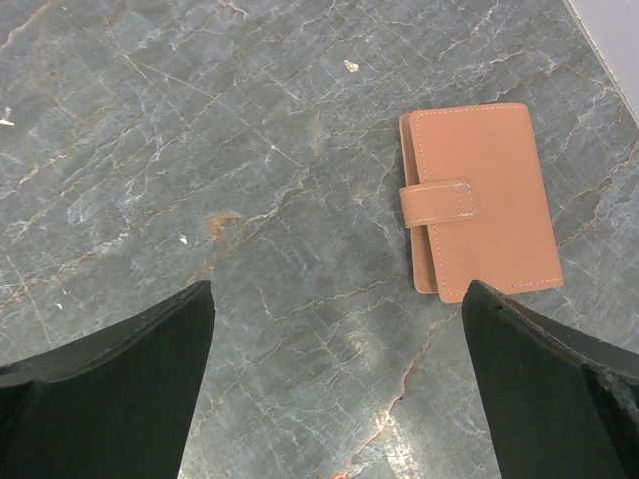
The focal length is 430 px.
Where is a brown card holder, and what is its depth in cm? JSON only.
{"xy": [472, 194], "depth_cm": 22.8}
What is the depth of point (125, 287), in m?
0.23
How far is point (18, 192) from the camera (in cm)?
23.8
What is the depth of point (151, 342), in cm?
10.0
